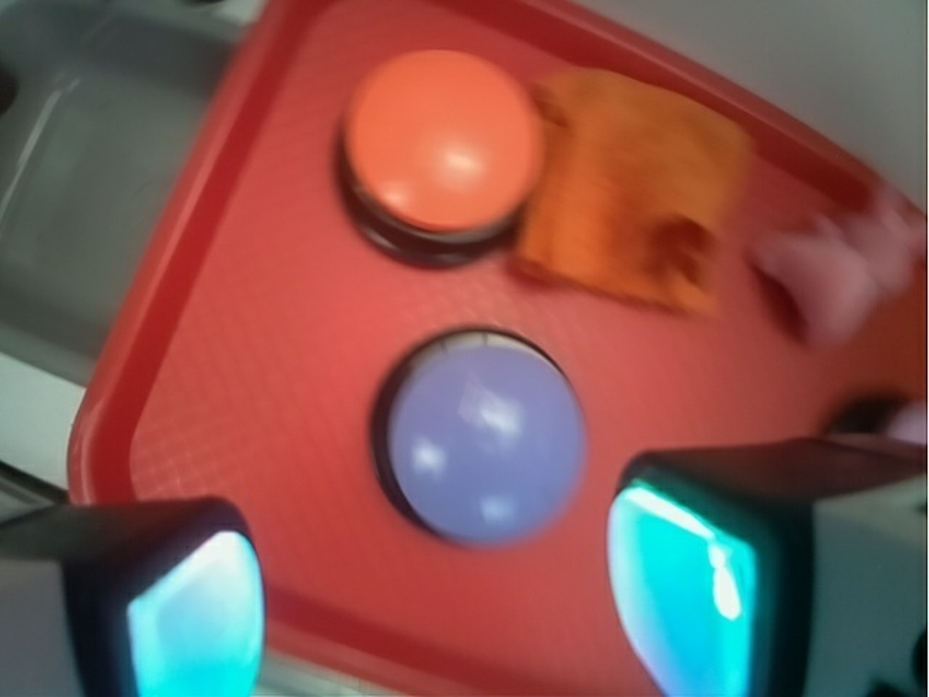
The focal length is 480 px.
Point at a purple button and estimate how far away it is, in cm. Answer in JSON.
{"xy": [479, 420], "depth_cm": 16.8}
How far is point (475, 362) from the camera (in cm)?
17.2
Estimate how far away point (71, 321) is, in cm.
19.0
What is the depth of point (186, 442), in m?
0.191
